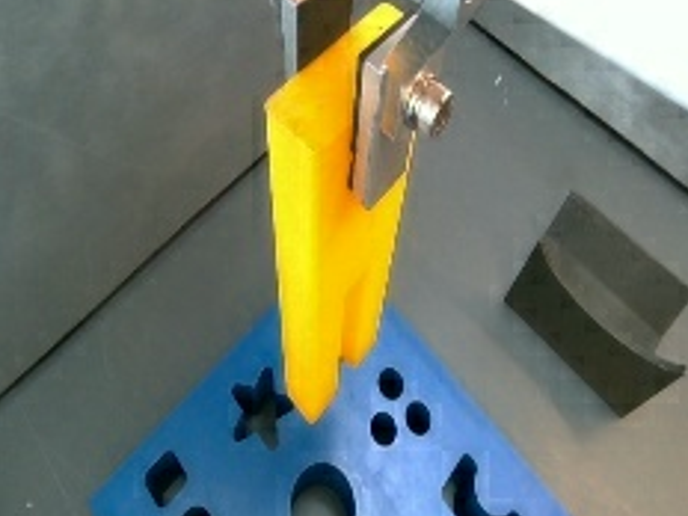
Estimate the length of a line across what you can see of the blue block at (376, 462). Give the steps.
Actual span ≈ 27.0 cm
Opposite edges: (129, 462), (523, 462)
Span in the image = 523 − 129 = 394 px
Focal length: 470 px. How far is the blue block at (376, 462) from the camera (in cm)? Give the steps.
Distance from the camera = focal length × actual span ÷ span in the image = 470 × 27.0 ÷ 394 = 32.2 cm
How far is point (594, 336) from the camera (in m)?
0.370
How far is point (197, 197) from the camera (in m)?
0.448
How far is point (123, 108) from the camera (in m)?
0.386
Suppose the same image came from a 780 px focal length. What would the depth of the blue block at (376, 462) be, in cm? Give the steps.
Distance from the camera = focal length × actual span ÷ span in the image = 780 × 27.0 ÷ 394 = 53.5 cm
